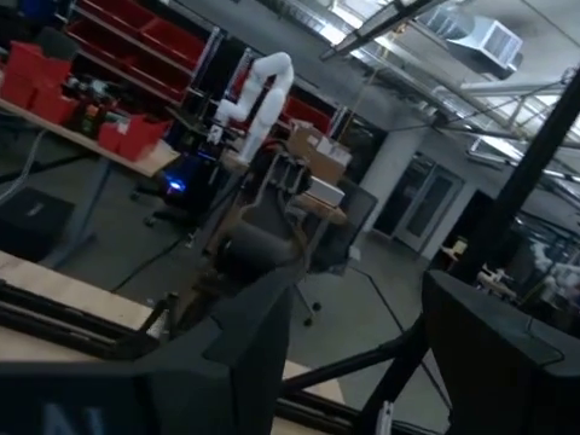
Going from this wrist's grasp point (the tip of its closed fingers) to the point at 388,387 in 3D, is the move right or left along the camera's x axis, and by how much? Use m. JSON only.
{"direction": "right", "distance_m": 0.167}

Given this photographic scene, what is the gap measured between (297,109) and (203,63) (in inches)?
48.29

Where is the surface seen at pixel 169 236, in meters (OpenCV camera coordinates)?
(-0.985, 0.156, 3.342)

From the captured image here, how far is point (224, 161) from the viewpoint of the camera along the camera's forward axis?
7.239ft

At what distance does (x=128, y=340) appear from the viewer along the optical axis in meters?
0.699

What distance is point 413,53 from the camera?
180.29 inches

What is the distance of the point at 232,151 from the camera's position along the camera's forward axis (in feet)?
7.519

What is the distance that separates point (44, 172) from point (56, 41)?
1.089 meters

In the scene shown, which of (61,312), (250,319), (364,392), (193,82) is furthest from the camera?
(193,82)

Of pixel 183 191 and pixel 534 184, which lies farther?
pixel 183 191

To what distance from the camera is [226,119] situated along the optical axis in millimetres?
2185

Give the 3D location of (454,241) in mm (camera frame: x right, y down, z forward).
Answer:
(2298, 328, 5251)

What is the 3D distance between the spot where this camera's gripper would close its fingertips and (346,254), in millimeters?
3061

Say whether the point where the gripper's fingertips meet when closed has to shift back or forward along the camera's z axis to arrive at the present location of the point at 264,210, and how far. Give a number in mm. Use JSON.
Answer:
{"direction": "forward", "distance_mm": 324}

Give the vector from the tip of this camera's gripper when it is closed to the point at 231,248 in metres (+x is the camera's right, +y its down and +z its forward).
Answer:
(-0.075, 0.009, 0.271)

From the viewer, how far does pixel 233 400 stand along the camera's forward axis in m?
0.059

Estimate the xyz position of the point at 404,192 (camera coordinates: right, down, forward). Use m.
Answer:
(1.596, -0.344, 5.337)

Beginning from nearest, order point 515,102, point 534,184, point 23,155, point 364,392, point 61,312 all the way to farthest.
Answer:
point 534,184, point 61,312, point 364,392, point 23,155, point 515,102

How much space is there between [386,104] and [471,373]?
5.560 m

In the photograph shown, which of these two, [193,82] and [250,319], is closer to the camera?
[250,319]

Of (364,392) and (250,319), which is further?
(364,392)

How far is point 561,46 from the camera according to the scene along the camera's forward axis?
332.0 cm

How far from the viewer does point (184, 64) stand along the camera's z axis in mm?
3983

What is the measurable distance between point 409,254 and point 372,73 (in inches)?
100.41

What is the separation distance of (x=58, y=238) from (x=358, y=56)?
13.668 ft

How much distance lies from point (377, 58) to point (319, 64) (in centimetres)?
75.1

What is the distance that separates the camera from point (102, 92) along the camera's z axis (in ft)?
6.975
